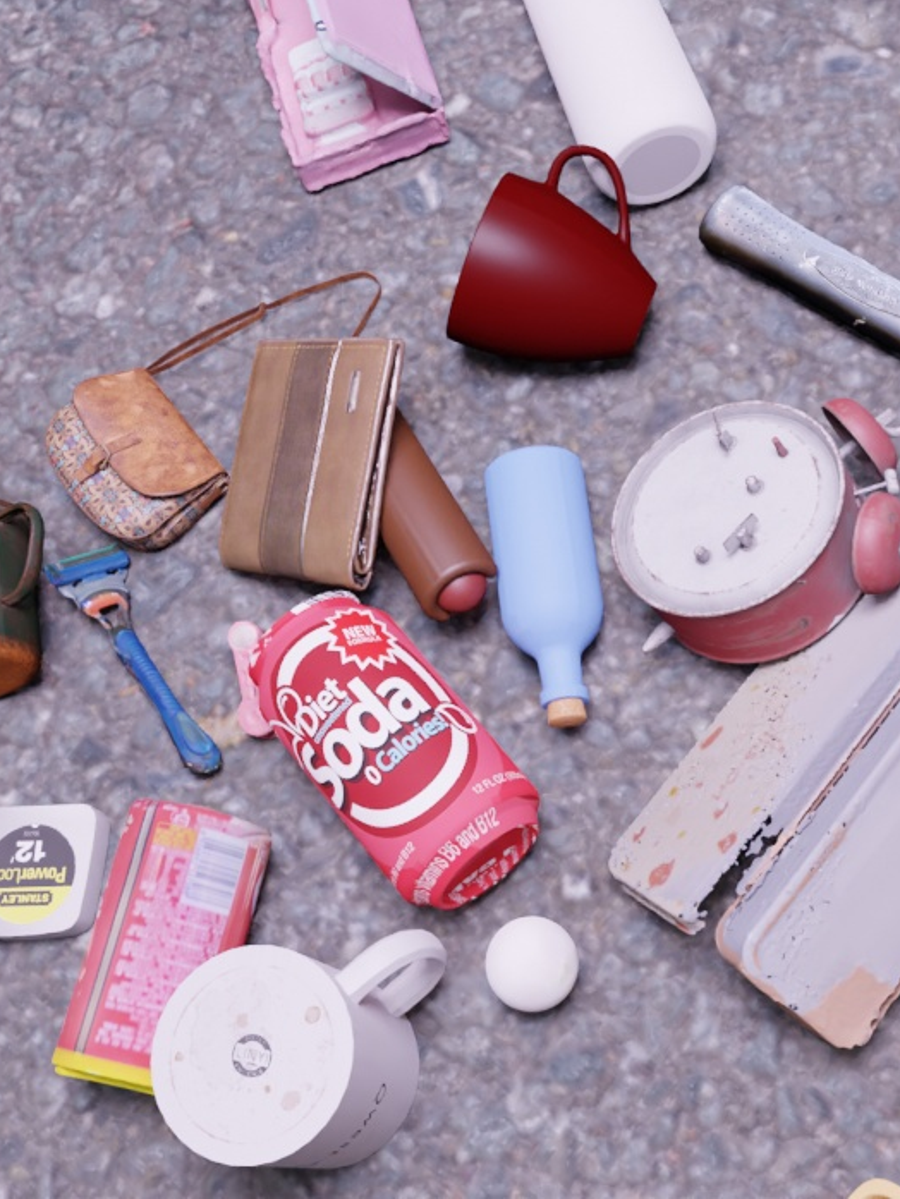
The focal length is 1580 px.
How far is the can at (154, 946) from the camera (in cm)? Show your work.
Opposite edges: (208, 807), (122, 1088)
Actual size ≈ 13.0 cm
Size in the image = √((208 - 122)² + (1088 - 807)²) = 294 px
Depth = focal length · actual size / size in the image = 1580 · 13.0 / 294 = 69.9 cm
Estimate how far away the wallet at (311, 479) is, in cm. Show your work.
Opposite edges: (332, 339), (295, 580)
Actual size ≈ 11.8 cm
Size in the image = √((332 - 295)² + (580 - 339)²) = 244 px
Depth = focal length · actual size / size in the image = 1580 · 11.8 / 244 = 76.4 cm
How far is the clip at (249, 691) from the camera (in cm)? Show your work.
Opposite edges: (243, 620), (256, 738)
Actual size ≈ 5.8 cm
Size in the image = √((256 - 243)² + (738 - 620)²) = 119 px
Depth = focal length · actual size / size in the image = 1580 · 5.8 / 119 = 77.0 cm
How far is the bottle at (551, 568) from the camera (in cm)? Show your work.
Opposite edges: (528, 446), (569, 727)
Actual size ≈ 13.3 cm
Size in the image = √((569 - 528)² + (727 - 446)²) = 284 px
Depth = focal length · actual size / size in the image = 1580 · 13.3 / 284 = 74.0 cm
